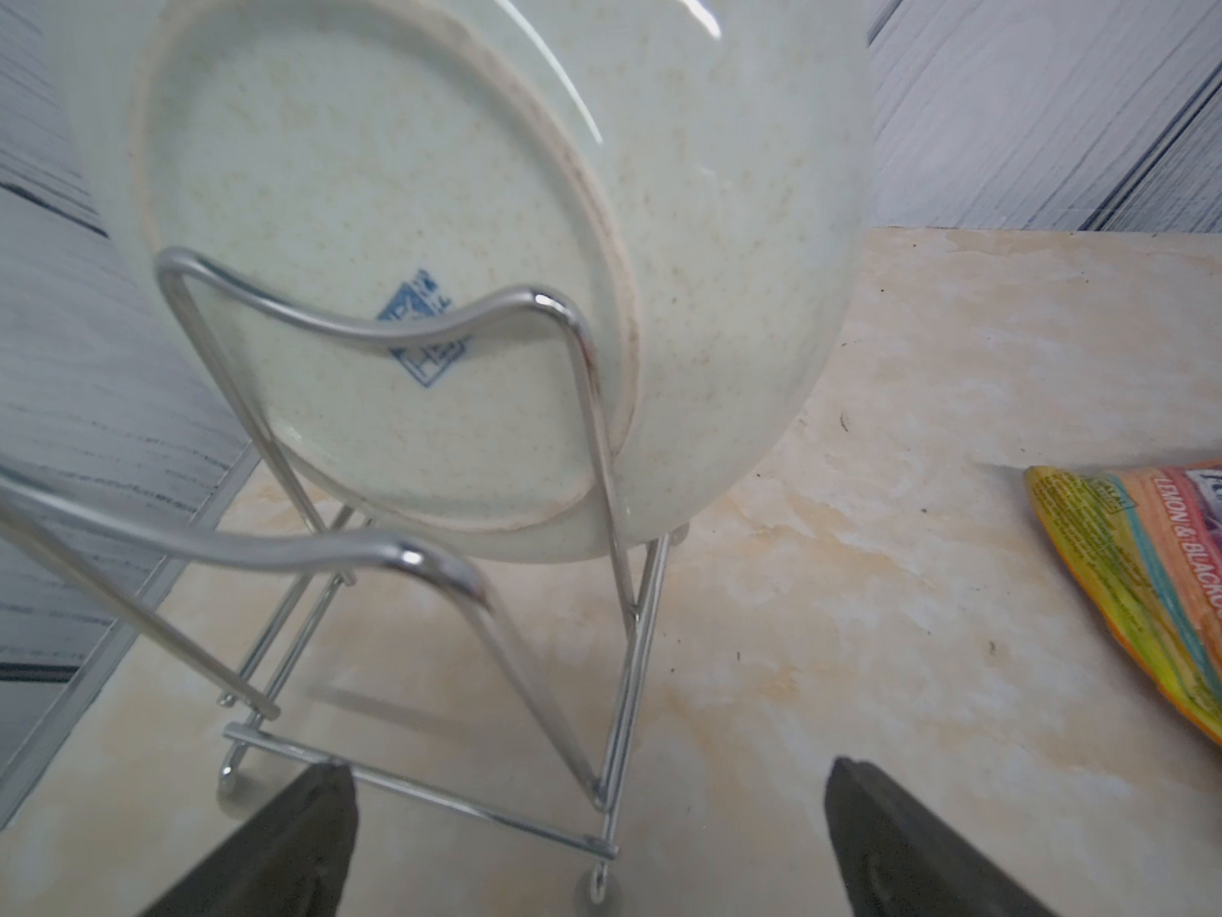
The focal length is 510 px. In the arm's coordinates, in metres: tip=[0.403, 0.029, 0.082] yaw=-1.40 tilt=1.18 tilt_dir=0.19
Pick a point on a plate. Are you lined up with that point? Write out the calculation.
Plate: pixel (406, 157)
Going straight down, the gripper lands at: (587, 837)
Offset right in the image ≈ -0.022 m
Offset up in the image ≈ 0.065 m
Image right, in the arm's axes = (cos(yaw), sin(yaw)) = (cos(-1.40), sin(-1.40)) = (0.170, -0.985)
Image up, in the arm's axes = (-sin(yaw), cos(yaw)) = (0.985, 0.170)
Move = offset right · image right + offset up · image up = -0.022 · (0.170, -0.985) + 0.065 · (0.985, 0.170) = (0.060, 0.033) m
Target = tip + move = (0.403, 0.029) + (0.060, 0.033) = (0.463, 0.062) m
Distance to move = √(0.060² + 0.033²) = 0.068 m
Lined up (within 0.02 m)? 0.068 ≥ 0.02, so no
